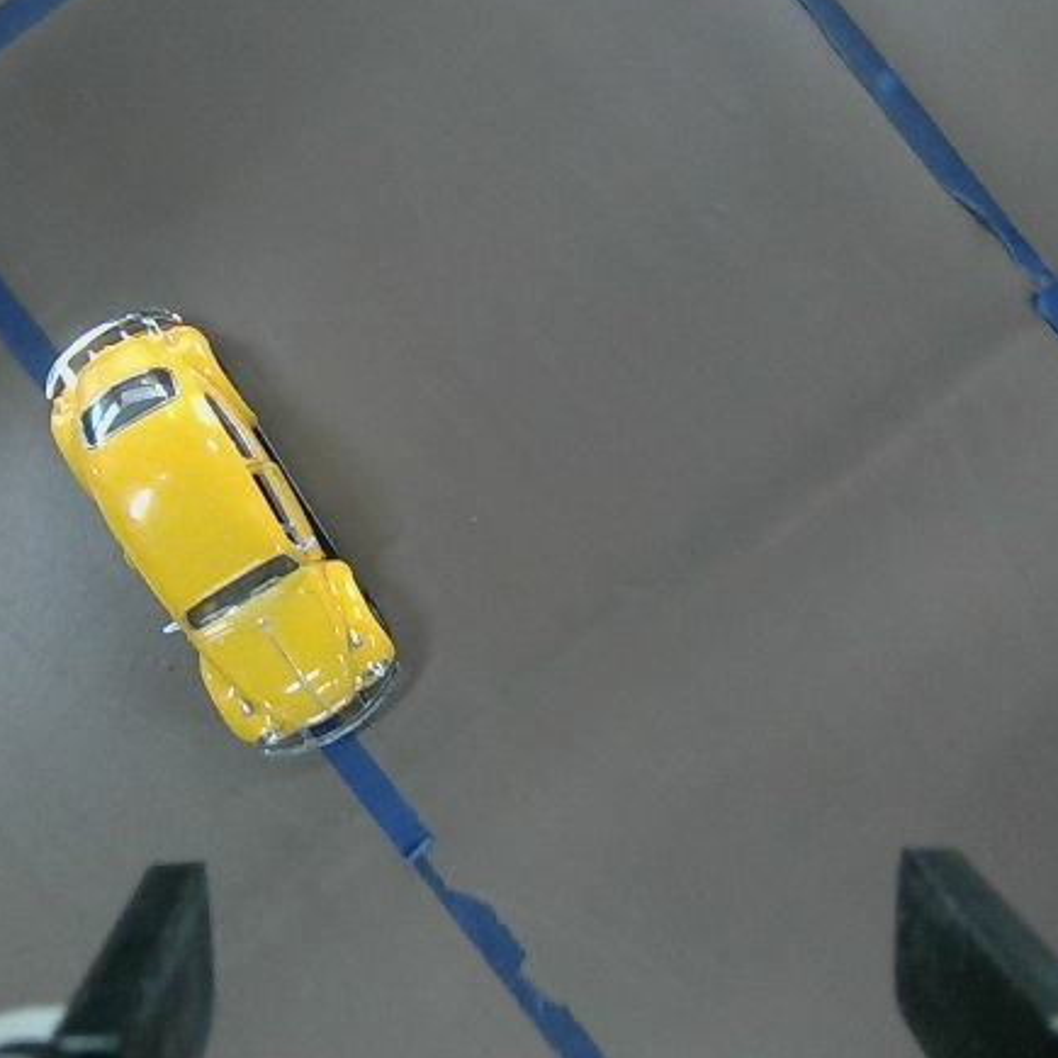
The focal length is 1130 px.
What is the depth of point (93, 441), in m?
0.280
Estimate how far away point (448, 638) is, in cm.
32.1
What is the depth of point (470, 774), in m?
0.319
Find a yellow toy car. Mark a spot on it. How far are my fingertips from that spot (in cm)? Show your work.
Where the fingertips would meet: pixel (545, 884), depth ~ 16.0 cm
Yellow toy car: pixel (156, 434), depth ~ 27.8 cm
Forward = object depth - fingertip depth = 27.8 - 16.0 = 11.8 cm
Right of the fingertips ~ -8.7 cm
Down from the fingertips ~ -6.8 cm
Distance = sqrt(forward**2 + right**2 + down**2) = sqrt(11.8**2 + (-8.7)**2 + (-6.8)**2) = 16.2 cm
